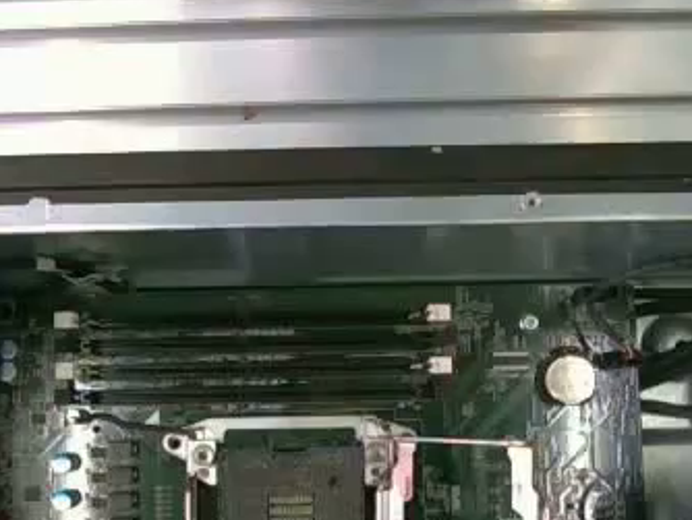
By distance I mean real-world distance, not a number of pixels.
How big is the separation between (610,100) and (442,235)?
168mm

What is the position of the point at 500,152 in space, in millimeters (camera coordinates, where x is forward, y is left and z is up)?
(199, -35, 25)

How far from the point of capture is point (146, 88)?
37.9 centimetres

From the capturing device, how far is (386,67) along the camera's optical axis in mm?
387

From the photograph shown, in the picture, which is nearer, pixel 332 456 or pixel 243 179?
pixel 243 179

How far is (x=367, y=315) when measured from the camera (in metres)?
0.338

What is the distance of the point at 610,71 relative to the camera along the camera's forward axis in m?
0.391

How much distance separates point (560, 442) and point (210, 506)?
14.4cm

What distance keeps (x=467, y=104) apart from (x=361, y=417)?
0.152 metres

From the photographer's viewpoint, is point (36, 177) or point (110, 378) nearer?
point (36, 177)

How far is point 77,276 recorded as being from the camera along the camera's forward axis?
0.313m

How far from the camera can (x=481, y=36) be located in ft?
1.283

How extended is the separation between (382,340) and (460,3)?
0.163 m

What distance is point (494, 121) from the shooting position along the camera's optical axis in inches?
15.20

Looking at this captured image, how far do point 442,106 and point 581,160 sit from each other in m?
0.191

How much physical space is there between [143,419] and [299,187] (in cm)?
17.1

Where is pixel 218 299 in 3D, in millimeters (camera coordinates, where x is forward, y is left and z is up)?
(337, 53, -16)

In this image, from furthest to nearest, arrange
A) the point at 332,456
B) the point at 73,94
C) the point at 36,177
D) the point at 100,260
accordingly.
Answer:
the point at 73,94, the point at 332,456, the point at 100,260, the point at 36,177

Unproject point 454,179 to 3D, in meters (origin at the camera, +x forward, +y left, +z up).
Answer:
(0.197, -0.025, 0.018)

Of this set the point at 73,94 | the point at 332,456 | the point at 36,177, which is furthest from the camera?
the point at 73,94

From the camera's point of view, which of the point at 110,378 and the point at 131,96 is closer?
the point at 110,378

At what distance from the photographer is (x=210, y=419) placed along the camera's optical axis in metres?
0.328

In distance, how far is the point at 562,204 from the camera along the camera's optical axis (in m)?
0.199
